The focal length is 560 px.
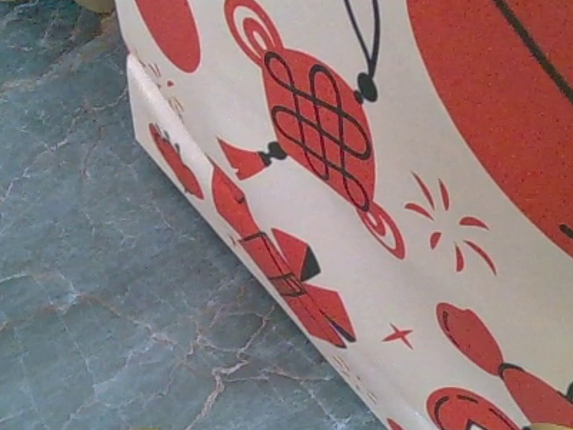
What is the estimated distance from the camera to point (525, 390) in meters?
0.11

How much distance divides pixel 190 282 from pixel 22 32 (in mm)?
148

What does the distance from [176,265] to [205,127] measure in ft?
0.30

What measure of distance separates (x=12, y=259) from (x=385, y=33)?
198 millimetres

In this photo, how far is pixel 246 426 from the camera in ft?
0.71

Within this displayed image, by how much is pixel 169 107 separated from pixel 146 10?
0.03 metres

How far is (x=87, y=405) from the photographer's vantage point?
0.21 meters

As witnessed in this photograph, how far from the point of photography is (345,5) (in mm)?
93

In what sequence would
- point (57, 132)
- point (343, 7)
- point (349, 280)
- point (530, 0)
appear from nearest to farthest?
1. point (530, 0)
2. point (343, 7)
3. point (349, 280)
4. point (57, 132)

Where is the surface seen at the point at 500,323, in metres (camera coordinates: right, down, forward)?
(0.042, 0.022, 0.107)

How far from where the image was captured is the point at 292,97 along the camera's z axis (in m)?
0.12

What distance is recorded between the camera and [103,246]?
241 mm

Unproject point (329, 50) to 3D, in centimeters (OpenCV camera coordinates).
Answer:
(0.8, -3.0, 10.3)

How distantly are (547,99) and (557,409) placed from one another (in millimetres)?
68

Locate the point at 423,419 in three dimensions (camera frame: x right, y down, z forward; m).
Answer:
(0.042, 0.062, 0.165)

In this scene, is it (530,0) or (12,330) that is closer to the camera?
(530,0)

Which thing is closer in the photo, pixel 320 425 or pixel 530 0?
pixel 530 0

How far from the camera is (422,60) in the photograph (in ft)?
0.28

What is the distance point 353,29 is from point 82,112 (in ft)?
0.66

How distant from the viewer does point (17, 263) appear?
0.769 ft

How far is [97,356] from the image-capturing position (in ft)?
0.73

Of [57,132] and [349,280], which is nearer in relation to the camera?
[349,280]

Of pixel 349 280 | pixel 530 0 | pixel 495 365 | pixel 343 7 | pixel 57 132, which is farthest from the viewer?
pixel 57 132
